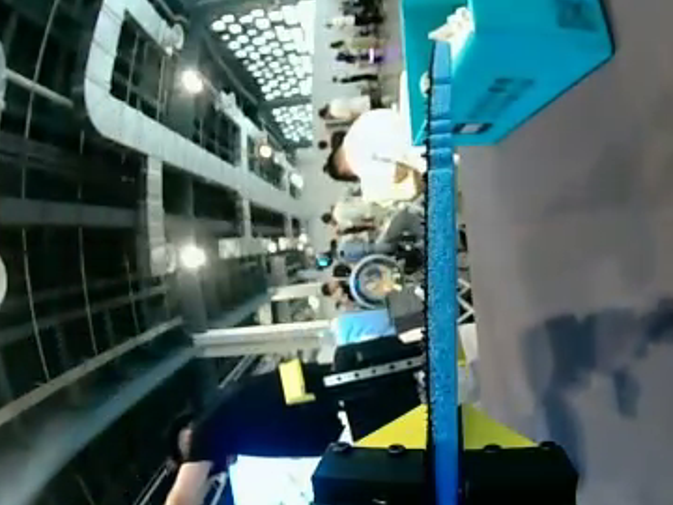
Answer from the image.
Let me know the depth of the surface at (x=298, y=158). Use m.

about 8.08 m

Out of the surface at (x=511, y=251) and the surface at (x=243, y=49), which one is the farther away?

the surface at (x=243, y=49)

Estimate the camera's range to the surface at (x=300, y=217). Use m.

about 8.23 m

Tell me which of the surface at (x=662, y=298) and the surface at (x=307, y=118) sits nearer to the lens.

the surface at (x=662, y=298)

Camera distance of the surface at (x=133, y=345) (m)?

about 6.15 m

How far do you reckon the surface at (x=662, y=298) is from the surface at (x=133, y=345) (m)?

about 7.25 m

